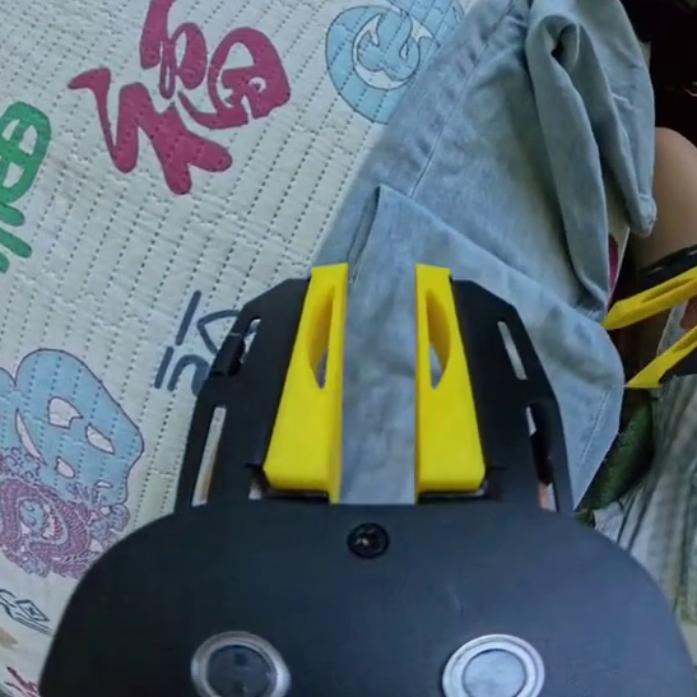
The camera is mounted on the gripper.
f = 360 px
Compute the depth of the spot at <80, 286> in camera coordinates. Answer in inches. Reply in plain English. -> The z-distance from the camera to the spot at <80, 286> is 7.4 inches.
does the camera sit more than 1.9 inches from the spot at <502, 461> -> yes
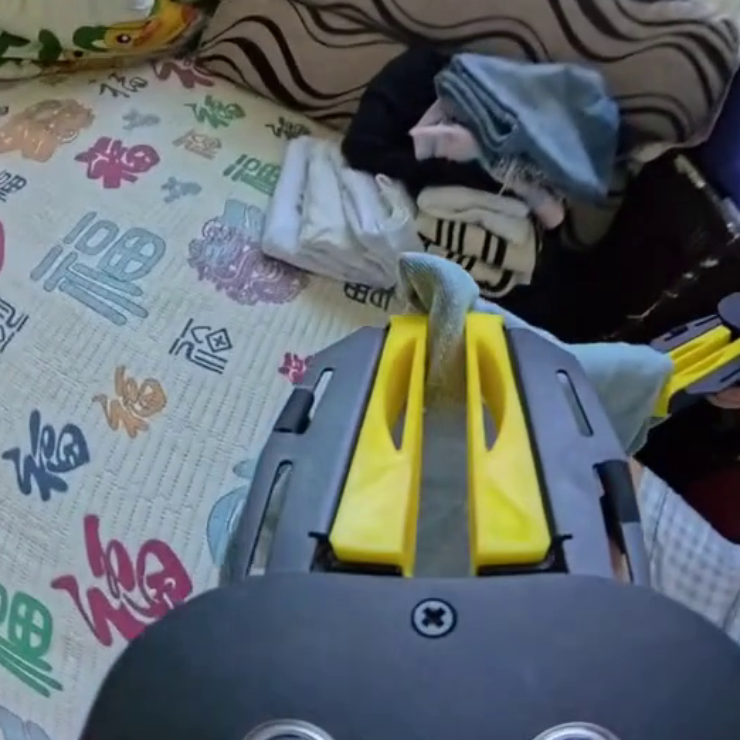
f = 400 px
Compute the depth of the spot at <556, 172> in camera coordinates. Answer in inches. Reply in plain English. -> The z-distance from the camera to the spot at <556, 172> is 19.9 inches.
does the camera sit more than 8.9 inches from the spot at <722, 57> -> yes
